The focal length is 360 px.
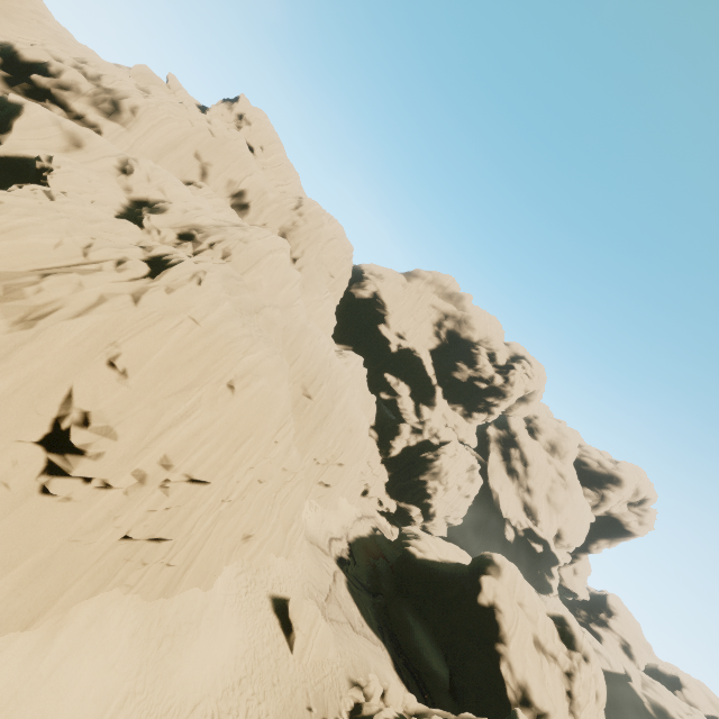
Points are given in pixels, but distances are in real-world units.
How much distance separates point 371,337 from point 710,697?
98157 millimetres

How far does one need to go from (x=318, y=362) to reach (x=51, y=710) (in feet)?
82.0

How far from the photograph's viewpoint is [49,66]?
29984mm

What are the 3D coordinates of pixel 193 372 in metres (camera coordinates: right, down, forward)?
(-6.23, 0.49, 13.52)

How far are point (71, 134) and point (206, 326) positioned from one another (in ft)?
71.8

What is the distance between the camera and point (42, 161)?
65.3 ft

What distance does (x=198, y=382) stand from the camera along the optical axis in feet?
44.5

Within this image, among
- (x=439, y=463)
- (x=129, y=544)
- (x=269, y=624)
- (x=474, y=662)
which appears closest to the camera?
(x=129, y=544)

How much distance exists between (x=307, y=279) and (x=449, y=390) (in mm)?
33035

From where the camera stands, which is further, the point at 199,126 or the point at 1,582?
the point at 199,126

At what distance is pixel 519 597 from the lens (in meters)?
31.3

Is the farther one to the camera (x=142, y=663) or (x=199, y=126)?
(x=199, y=126)

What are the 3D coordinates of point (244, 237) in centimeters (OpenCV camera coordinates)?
(-683, -723, 2133)

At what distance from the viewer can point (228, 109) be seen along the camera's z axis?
151ft

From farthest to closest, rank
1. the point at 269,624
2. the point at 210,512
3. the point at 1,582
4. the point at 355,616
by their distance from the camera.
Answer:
the point at 355,616 > the point at 269,624 > the point at 210,512 > the point at 1,582

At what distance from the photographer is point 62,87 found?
29797 millimetres

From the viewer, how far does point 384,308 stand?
203 ft

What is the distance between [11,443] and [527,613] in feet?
122

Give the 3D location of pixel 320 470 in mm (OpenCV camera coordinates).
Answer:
(-4013, 11456, 37219)

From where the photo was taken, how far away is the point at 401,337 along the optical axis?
207ft

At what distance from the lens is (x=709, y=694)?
71500mm

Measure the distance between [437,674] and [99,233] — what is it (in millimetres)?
37107

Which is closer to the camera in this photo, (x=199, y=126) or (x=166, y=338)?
(x=166, y=338)
